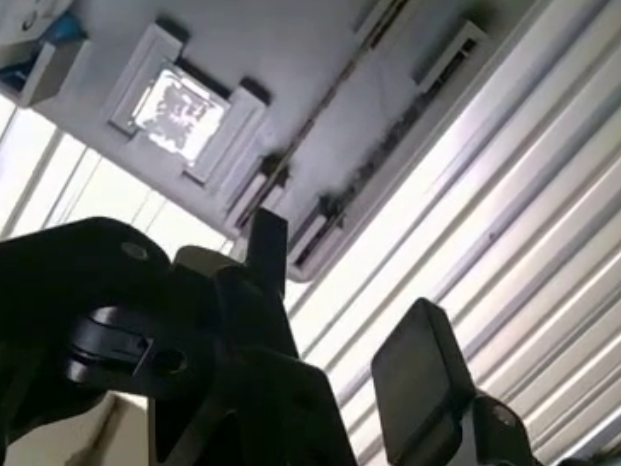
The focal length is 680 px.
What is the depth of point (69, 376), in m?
0.096
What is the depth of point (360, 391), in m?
0.416
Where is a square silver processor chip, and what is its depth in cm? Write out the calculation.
Location: (179, 115)
Edges: (147, 92), (212, 137)
Size in the image = √((212 - 147)² + (137 - 92)²) = 79 px
Actual size ≈ 3.6 cm
Depth = focal length × actual size / size in the image = 680 × 3.6 / 79 = 31.0 cm
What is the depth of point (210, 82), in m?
0.325
